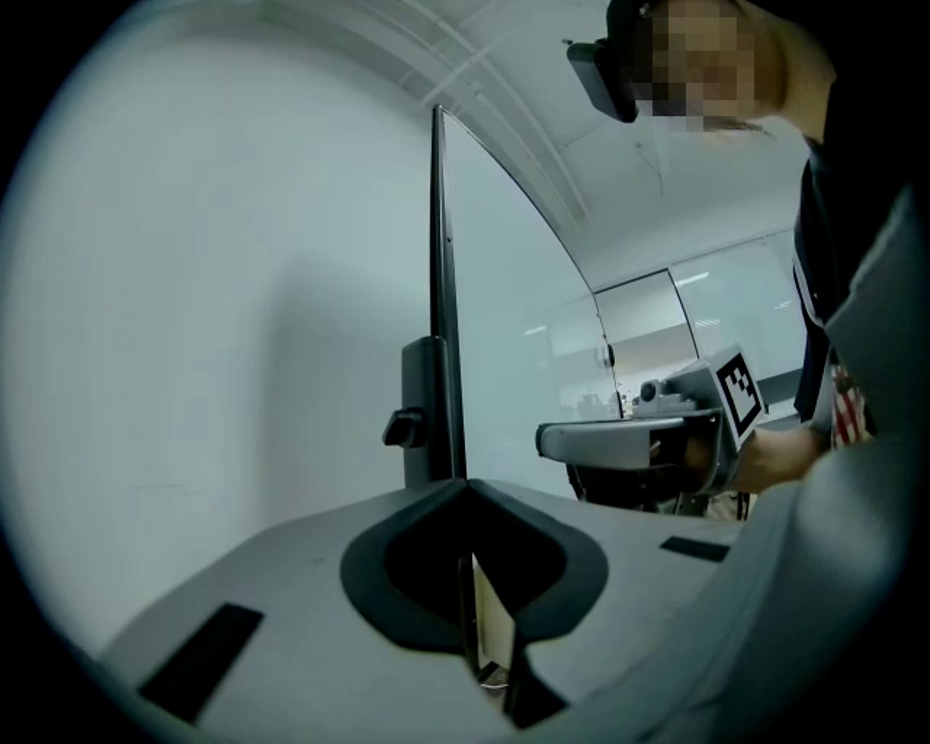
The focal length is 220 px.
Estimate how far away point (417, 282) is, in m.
0.59
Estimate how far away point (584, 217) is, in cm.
195.9
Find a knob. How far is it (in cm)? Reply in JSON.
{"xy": [409, 429], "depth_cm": 12.2}
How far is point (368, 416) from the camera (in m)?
0.42
